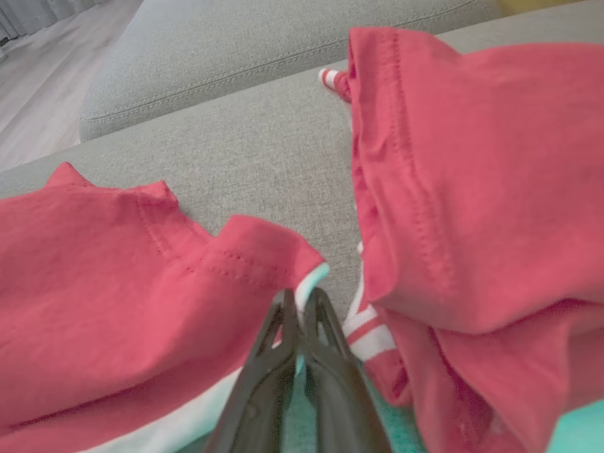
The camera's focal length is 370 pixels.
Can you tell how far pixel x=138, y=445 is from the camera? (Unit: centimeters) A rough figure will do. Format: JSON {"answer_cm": 10}
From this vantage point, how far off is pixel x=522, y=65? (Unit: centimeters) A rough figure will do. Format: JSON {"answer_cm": 14}
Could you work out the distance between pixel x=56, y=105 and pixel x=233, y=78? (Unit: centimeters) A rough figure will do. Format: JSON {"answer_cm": 157}
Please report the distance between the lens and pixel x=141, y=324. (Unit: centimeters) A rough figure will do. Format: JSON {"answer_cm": 12}
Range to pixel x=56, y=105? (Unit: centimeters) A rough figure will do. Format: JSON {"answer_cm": 161}
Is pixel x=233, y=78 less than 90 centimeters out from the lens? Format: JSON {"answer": true}
